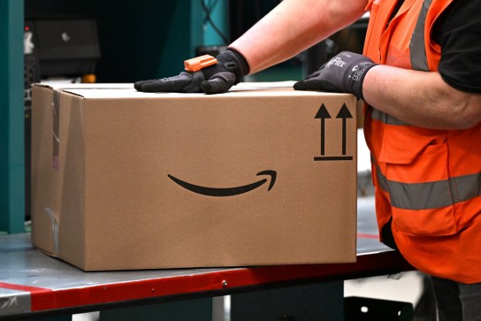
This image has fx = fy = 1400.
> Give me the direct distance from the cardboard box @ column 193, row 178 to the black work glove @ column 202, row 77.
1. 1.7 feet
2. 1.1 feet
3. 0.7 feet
3.
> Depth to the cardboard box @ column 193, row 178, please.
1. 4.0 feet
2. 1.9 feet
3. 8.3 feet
3.
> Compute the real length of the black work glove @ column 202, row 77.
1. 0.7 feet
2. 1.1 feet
1.
